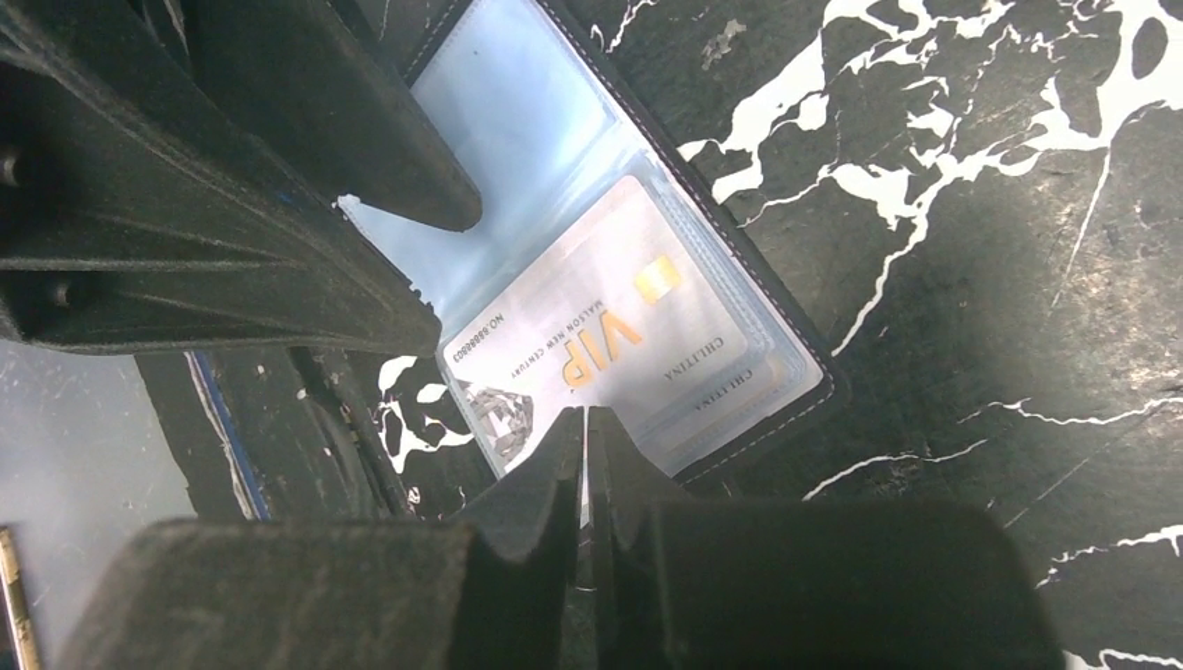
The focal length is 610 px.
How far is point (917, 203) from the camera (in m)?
0.133
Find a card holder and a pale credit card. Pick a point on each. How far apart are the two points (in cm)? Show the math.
Card holder: pixel (606, 293), depth ≈ 16.0 cm
Pale credit card: pixel (610, 331), depth ≈ 16.1 cm
Offset in the image plane ≈ 1.0 cm
Depth offset = 16.1 - 16.0 = 0.1 cm
Straight-line distance = sqrt(offset in the image plane^2 + depth offset^2) = sqrt(1.0^2 + 0.1^2) = 1.0 cm
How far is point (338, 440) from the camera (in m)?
0.255
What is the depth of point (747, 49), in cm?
14.6
